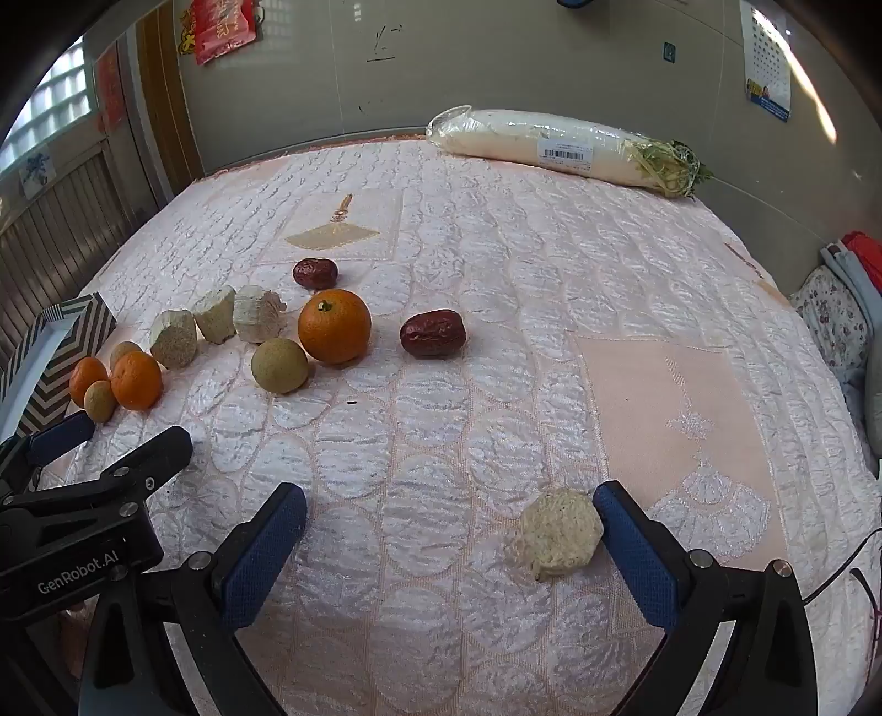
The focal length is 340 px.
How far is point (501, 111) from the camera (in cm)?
28.1
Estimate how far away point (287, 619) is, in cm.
8.6
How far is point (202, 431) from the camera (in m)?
0.13
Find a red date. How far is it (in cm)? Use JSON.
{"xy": [433, 334], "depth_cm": 14.0}
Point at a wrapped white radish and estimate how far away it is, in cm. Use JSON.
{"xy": [563, 146], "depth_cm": 27.4}
